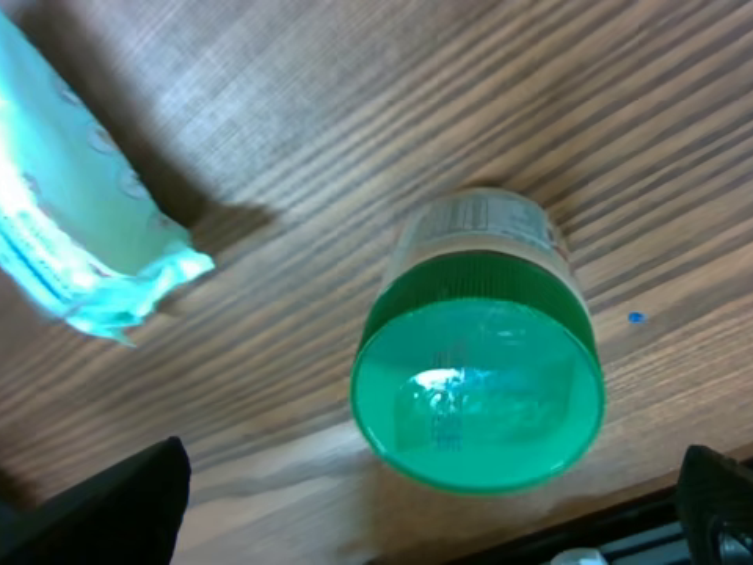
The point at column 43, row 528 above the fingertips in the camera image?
no
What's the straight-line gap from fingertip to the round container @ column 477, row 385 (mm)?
34 millimeters
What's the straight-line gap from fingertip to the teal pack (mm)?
159 millimeters
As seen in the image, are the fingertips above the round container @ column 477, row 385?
no
